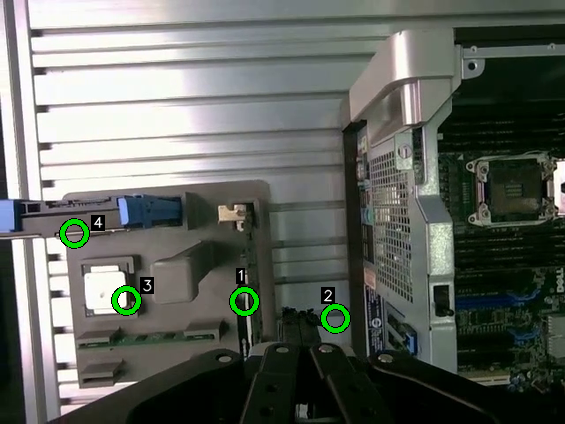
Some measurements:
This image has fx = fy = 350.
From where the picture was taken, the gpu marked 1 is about 0.299 m away.
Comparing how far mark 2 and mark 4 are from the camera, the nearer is mark 4.
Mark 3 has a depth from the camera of 0.355 m.
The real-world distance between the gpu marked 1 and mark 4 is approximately 0.143 m.
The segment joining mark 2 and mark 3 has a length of 0.221 m.
